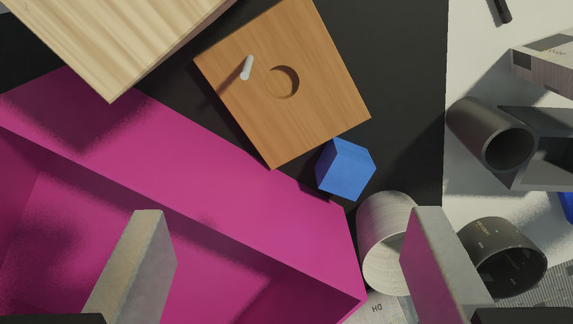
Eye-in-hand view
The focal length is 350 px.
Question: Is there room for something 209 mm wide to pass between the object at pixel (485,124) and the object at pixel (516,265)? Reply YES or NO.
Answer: NO.

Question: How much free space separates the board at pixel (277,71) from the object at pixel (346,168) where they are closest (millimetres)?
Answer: 4 mm.

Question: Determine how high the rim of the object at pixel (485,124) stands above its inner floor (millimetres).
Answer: 66 mm.

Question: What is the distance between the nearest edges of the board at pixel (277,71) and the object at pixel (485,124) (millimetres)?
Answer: 74 mm.

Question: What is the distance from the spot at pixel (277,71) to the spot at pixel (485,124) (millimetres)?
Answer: 173 mm.

